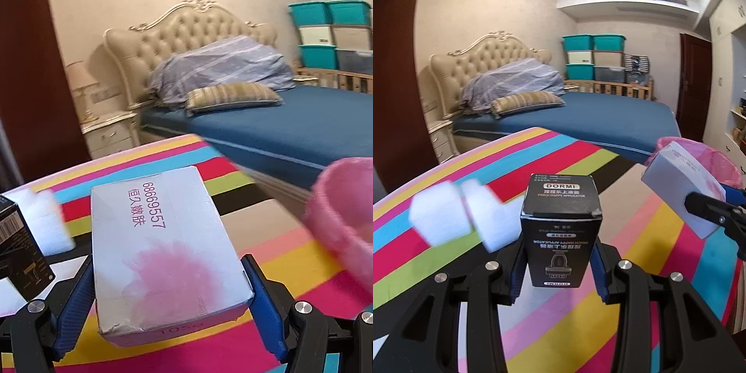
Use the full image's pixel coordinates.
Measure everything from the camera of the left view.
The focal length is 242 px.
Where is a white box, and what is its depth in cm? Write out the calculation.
Pixel: (165, 249)
Edges: (94, 270), (231, 242)
Size in the image = sqrt((231 - 94)^2 + (270 - 242)^2) = 140 px
Real size ≈ 6.4 cm
Distance = focal length * real size / size in the image = 242 * 6.4 / 140 = 11.1 cm
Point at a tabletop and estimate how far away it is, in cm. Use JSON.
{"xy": [168, 370], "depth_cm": 13.1}
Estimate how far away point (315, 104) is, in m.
1.135
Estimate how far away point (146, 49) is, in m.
1.745
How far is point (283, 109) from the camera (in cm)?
110.3
